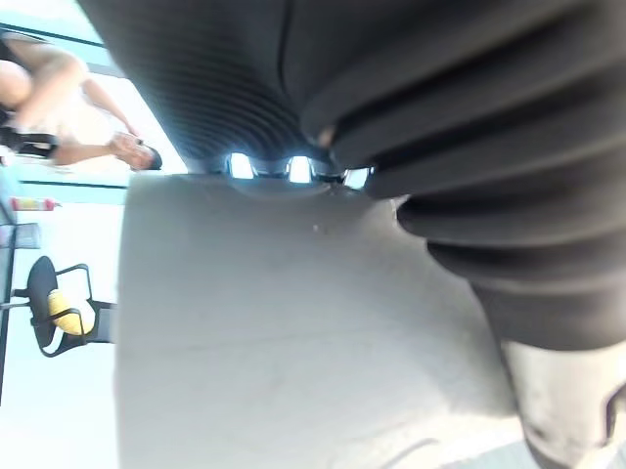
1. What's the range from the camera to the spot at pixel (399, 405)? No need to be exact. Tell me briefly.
Maybe 8 centimeters.
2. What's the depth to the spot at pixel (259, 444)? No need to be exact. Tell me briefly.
Roughly 7 centimeters.
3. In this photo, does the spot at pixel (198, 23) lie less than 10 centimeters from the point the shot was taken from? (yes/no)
Yes
